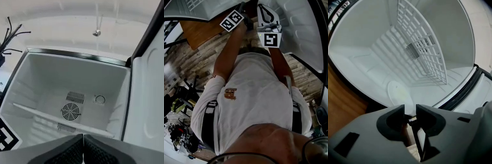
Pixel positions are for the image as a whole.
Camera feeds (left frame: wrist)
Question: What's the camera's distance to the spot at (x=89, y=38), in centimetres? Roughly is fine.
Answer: It's about 297 cm away.

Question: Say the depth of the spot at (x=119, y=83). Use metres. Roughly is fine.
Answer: It's roughly 0.33 m from the lens.

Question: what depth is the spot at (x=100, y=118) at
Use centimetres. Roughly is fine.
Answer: 41 cm or so.

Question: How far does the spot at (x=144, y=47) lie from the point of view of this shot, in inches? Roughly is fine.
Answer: Roughly 7 in.

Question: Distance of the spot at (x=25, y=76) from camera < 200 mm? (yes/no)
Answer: No

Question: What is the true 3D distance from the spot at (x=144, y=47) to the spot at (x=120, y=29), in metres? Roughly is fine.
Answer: About 2.86 m.

